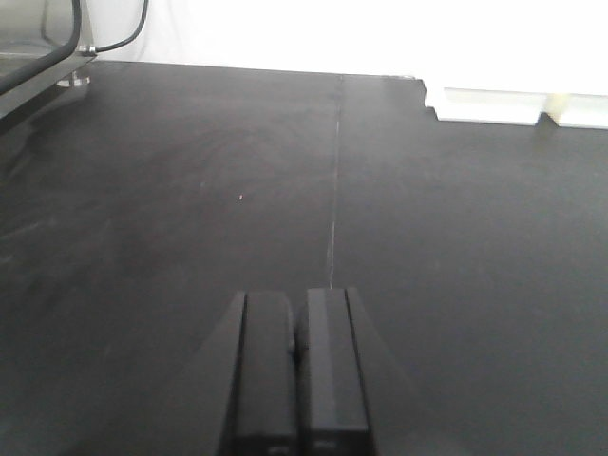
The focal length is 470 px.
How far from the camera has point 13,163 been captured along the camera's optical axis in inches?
19.84

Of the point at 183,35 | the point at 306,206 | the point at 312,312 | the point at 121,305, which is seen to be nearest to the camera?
the point at 312,312

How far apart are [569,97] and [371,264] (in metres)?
0.404

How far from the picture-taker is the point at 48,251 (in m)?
0.381

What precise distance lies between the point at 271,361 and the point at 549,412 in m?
0.251

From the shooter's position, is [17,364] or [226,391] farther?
[17,364]

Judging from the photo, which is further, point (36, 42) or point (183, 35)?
point (183, 35)

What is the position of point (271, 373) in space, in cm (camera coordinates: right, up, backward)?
(-0.4, -3.0, -8.4)

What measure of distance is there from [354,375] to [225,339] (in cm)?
2.6

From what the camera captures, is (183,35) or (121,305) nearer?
(121,305)

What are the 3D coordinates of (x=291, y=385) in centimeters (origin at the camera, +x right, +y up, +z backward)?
(-0.1, -3.1, -8.2)

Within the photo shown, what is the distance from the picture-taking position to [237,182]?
0.483 meters

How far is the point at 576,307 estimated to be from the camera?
13.58 inches

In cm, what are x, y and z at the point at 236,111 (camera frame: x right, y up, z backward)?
(-8.2, 13.3, -65.5)

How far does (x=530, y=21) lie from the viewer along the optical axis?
0.760 metres

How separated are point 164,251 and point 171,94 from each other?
1.284 ft

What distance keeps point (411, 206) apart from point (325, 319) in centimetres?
36.9

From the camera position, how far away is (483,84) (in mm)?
596

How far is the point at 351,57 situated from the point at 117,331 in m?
0.652

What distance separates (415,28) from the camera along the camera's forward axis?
2.577ft

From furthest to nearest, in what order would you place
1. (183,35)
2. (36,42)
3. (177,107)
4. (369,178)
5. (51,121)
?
(183,35) > (36,42) > (177,107) > (51,121) > (369,178)

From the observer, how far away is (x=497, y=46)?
0.777m

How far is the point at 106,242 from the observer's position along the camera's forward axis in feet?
1.289
